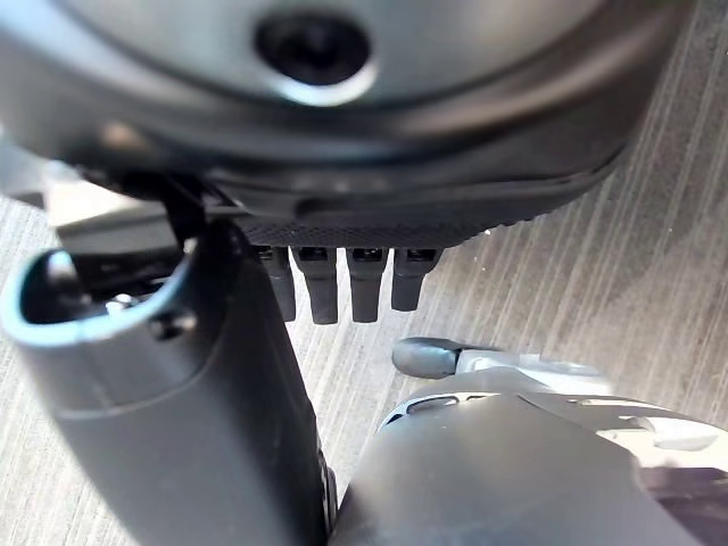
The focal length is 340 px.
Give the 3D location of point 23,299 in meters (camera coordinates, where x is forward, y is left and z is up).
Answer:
(0.051, 0.051, -0.002)

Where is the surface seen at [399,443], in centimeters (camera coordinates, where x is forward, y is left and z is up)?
(9.7, -1.0, -4.4)

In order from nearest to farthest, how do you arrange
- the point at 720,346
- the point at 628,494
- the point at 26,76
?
1. the point at 26,76
2. the point at 628,494
3. the point at 720,346

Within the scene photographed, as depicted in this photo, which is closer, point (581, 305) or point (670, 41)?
point (670, 41)

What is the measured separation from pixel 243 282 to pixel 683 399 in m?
0.772

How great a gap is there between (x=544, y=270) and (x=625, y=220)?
159mm

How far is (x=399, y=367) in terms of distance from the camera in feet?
1.943

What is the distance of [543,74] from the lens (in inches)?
1.82

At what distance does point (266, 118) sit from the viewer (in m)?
0.047

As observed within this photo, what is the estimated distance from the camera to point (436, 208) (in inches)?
2.59

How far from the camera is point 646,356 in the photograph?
575 mm

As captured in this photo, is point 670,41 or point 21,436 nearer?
point 670,41

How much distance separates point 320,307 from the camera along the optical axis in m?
0.170

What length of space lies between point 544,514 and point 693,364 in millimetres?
727

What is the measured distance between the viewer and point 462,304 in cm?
59.1

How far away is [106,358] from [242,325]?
0.064ft

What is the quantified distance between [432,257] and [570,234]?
1.842ft

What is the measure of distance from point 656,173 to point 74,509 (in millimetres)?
1177

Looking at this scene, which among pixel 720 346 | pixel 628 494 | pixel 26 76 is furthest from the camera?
pixel 720 346

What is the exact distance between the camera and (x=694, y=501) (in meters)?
0.068

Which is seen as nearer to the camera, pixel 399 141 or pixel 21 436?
pixel 399 141

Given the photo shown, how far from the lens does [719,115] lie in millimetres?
584

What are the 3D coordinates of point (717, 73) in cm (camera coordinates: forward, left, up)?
(58.7, -62.4, 37.4)
